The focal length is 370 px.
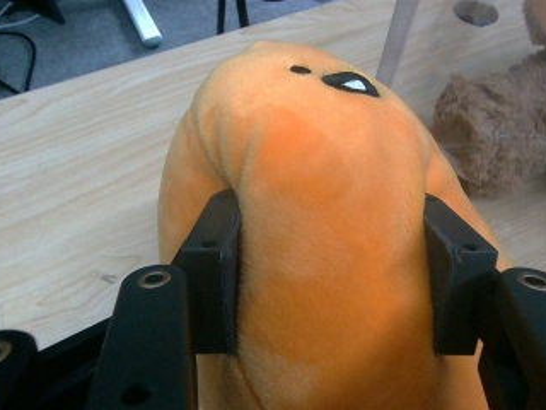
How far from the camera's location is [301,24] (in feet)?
1.208

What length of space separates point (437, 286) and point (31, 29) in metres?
1.802

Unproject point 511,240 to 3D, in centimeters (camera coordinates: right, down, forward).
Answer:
(15.4, 2.3, 23.2)

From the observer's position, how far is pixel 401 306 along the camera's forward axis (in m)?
0.082

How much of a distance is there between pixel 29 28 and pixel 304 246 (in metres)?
1.793

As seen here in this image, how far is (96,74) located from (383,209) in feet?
1.074

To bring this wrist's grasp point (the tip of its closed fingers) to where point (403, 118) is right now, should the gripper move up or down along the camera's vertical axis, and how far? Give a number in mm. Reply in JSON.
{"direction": "up", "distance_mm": 33}

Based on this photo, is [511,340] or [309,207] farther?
[309,207]

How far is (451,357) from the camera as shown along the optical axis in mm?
84

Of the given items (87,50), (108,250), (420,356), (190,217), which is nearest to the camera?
(420,356)

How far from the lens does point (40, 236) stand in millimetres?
244

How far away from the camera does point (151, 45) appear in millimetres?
1351

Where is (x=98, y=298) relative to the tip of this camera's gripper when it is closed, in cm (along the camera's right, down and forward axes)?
(-11.6, 4.7, 10.7)

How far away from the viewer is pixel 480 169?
209 millimetres

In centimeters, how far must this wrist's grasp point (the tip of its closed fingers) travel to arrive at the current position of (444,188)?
4.5

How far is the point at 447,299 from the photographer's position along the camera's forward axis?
0.076m

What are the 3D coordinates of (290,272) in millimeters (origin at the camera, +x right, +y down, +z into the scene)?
(4, 15, 83)

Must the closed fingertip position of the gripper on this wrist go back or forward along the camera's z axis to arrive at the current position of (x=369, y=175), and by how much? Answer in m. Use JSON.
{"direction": "back", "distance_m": 0.025}

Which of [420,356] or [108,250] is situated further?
[108,250]

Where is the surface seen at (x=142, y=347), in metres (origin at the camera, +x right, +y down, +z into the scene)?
(-0.019, 0.021, 0.055)

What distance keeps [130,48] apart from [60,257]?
133.1cm

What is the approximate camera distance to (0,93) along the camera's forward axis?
1245 millimetres

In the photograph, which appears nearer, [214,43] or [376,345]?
[376,345]

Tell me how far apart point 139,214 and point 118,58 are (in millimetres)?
1283

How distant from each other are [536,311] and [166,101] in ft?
0.993

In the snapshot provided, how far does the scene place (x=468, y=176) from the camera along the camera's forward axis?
216 millimetres

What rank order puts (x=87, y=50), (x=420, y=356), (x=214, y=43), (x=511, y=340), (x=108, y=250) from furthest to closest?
(x=87, y=50) > (x=214, y=43) > (x=108, y=250) > (x=420, y=356) > (x=511, y=340)
